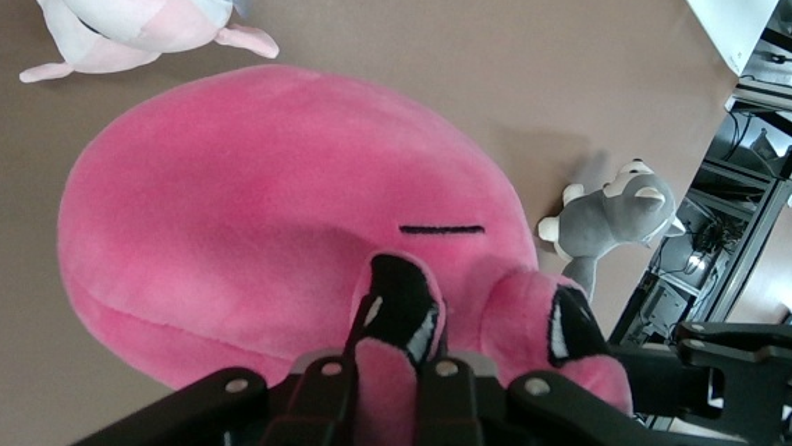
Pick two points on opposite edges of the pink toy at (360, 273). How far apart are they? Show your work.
True size ≈ 18.3 cm
Edges: (85, 152), (627, 391)
Apparent size = √((627 − 85)² + (391 − 152)²) = 592 px
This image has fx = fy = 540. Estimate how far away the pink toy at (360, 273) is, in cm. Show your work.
Distance = focal length × true size ÷ apparent size = 540 × 18.3 ÷ 592 = 16.7 cm
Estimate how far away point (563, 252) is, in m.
0.86
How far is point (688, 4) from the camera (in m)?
0.94
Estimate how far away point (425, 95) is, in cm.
65.3
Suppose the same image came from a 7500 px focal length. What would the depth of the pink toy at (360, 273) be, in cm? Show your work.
Distance = focal length × true size ÷ apparent size = 7500 × 18.3 ÷ 592 = 231.8 cm
